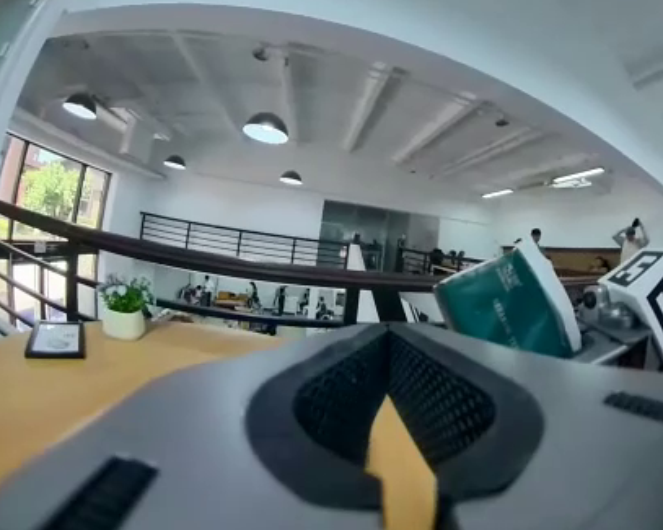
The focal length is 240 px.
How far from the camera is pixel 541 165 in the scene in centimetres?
286.4

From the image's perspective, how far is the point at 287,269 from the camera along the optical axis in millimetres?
692

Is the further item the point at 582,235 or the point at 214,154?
the point at 214,154

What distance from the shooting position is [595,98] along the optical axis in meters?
0.710

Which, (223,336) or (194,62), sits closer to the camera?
(223,336)

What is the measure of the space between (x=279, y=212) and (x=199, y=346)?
423.1 cm

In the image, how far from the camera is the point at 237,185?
437.1cm

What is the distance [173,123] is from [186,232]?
1943 millimetres

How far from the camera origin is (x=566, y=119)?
2.355 feet

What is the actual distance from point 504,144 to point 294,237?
386.6 cm

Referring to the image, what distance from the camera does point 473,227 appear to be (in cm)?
484.8

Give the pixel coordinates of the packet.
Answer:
(515, 302)

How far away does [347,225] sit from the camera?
482.4 cm

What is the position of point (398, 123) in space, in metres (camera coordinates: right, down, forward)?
(0.930, -2.056, 3.091)

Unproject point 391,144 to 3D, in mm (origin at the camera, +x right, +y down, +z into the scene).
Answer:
(1016, -2099, 3856)

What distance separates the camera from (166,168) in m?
4.170

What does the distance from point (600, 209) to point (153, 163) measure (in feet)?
26.163

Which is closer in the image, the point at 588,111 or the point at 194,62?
the point at 588,111
